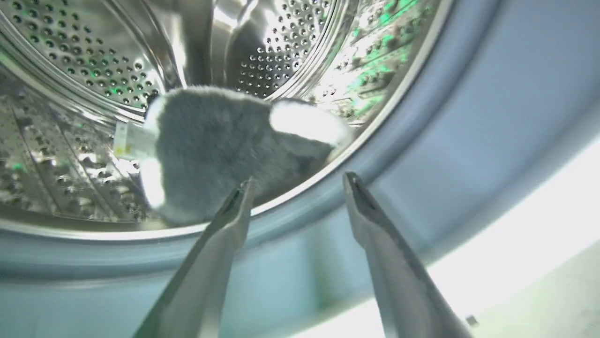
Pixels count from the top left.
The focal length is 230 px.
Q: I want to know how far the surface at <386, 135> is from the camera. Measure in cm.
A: Approx. 14.9 cm
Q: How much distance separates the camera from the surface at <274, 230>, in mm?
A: Approx. 148 mm
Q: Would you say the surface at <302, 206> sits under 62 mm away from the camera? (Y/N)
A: N
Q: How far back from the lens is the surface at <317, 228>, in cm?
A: Approx. 14.3 cm
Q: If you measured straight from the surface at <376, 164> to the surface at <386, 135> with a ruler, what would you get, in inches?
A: Approx. 0.8 in
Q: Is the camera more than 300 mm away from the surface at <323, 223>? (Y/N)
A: N
